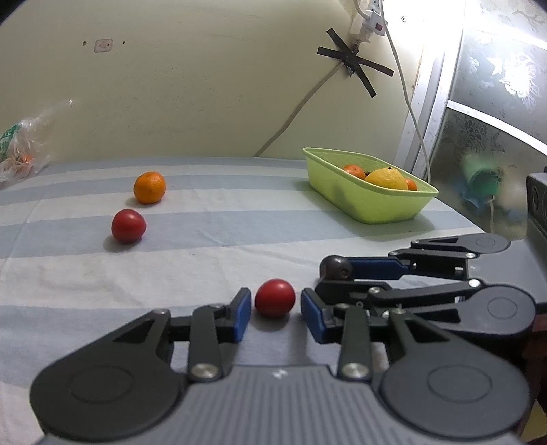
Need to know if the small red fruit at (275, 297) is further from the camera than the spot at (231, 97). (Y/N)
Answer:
N
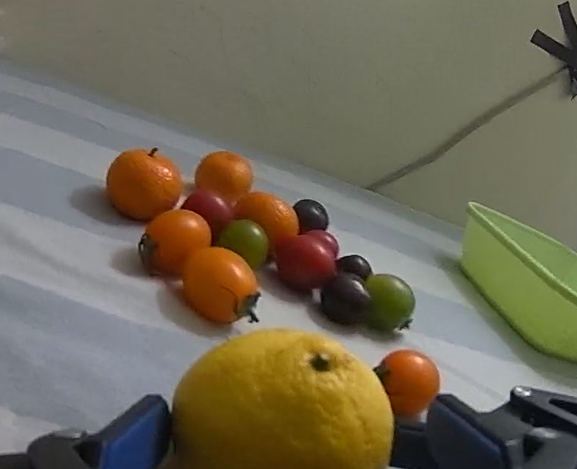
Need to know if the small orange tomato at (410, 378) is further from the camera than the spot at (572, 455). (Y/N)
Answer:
Y
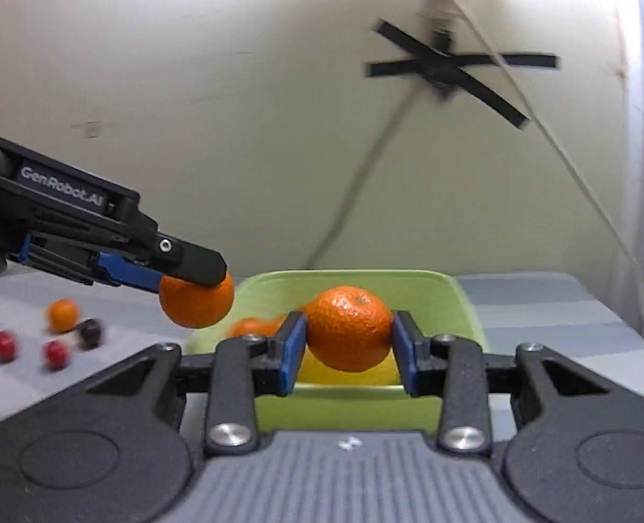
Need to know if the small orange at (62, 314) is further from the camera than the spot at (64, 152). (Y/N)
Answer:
N
